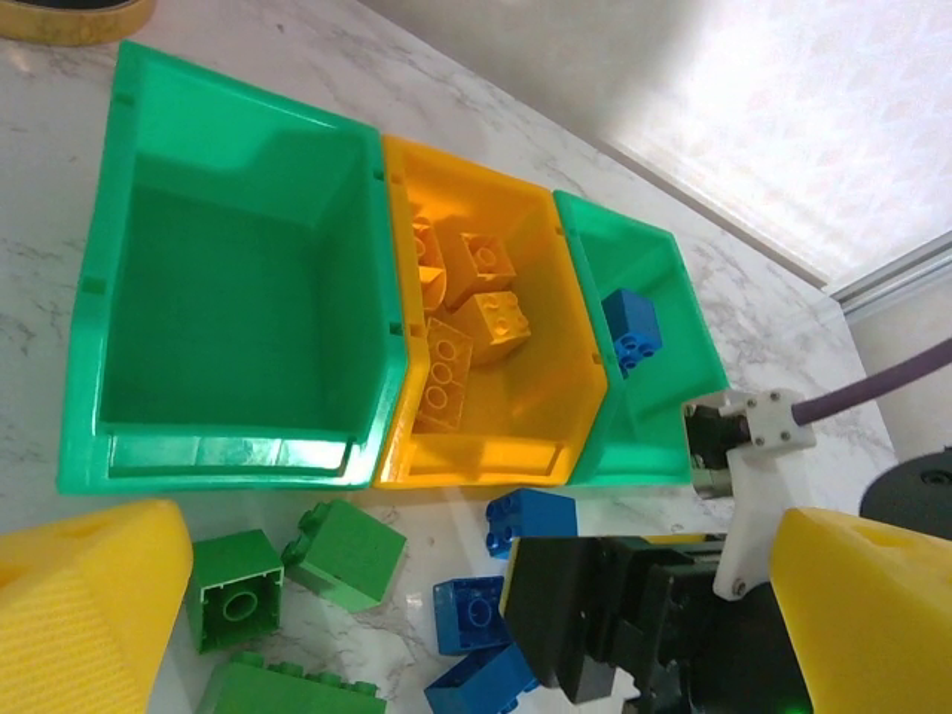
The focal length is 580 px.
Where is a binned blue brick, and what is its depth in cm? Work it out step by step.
Position in the image: (632, 325)
Opposite edges: (623, 289), (643, 359)
Size in the image = sqrt((643 - 623)^2 + (359 - 289)^2) = 73 px
Physical size ≈ 4.8 cm
Distance from the camera = focal length * physical size / size in the image = 580 * 4.8 / 73 = 38.1 cm
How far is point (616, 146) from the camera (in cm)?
64.1
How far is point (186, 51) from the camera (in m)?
0.364
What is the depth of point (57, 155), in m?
0.287
